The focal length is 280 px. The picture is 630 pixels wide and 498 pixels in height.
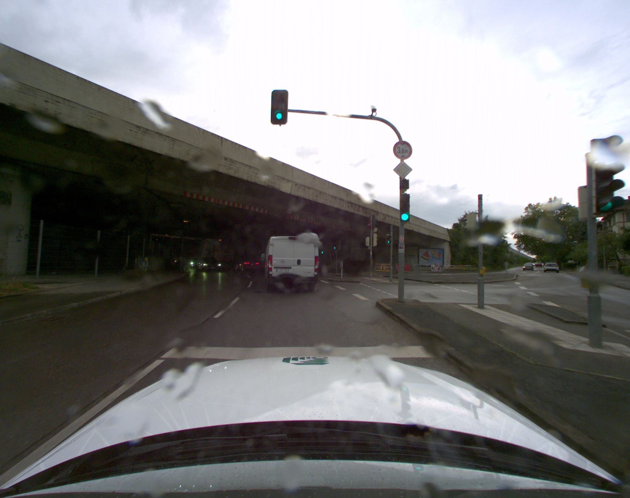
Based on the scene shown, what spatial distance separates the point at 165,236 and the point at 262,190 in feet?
111

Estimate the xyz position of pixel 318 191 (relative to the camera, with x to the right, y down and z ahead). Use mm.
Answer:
(205, -3933, 19277)

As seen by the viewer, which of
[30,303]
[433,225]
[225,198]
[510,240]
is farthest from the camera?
[510,240]

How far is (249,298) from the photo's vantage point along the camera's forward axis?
30.4 feet

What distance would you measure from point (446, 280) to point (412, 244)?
2796cm

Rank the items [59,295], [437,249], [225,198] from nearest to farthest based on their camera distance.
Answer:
[59,295], [225,198], [437,249]

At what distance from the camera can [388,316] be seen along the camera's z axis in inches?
270

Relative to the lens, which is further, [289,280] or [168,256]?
[168,256]

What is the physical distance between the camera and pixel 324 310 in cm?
745

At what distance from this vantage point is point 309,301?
8756 millimetres

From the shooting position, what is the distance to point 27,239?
10886 mm

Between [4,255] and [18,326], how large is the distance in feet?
24.8

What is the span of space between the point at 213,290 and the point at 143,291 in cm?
256

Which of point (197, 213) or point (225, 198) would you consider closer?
point (225, 198)

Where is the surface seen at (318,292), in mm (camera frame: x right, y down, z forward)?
(126, 1700, 11050)

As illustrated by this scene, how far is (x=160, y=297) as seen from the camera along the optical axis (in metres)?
9.01

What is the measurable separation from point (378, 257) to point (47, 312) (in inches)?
1633

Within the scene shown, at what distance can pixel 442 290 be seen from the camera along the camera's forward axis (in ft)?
41.5

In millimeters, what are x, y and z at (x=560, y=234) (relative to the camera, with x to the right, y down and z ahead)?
(57329, -3426, 68523)

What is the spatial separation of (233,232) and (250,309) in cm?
2871

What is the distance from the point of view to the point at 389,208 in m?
27.7

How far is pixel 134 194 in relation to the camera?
14.8 metres

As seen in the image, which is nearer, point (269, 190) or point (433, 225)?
point (269, 190)
